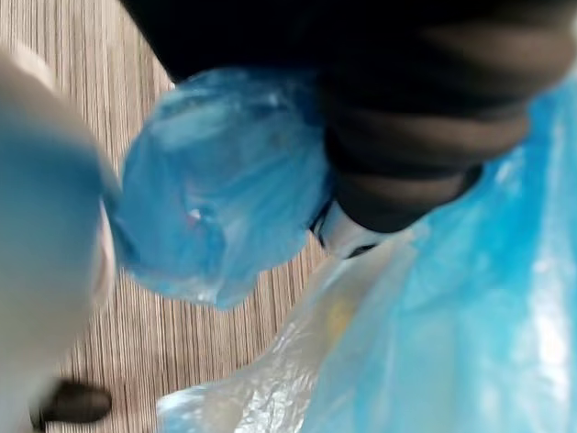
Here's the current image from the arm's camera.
I need the actual distance from the spot at pixel (37,271) to the spot at pixel (69,216), not the on-screen one. Give it in cm. Round it. Say it as you would aloud.
=> Two centimetres.
Does the spot at pixel (147,80) sit beyond the 28 centimetres mark from the camera?
=> Yes.
I need the actual distance from the spot at pixel (147,80) to the spot at pixel (78,236), not the on-screen one. Give it in cm. Round it. Say it as you would aloud.
=> Fifty-five centimetres.
please estimate depth for the spot at pixel (69,216)
Give it in cm. Round it. Say it as you would aloud.
=> Nine centimetres.
If I'm looking through this camera, how far away is the spot at pixel (186,209), in cm? Round it. Say it as you would aloud.
=> Eight centimetres.
Tell me how far into the scene the spot at pixel (253,151) sits, measured from the camera. Give it in cm. Round it. Say it as you would aloud.
=> Seven centimetres.
Please report the distance between the lens and the spot at pixel (77,245). Give it in cm. Round it. Say it as you would aloud.
=> Ten centimetres.
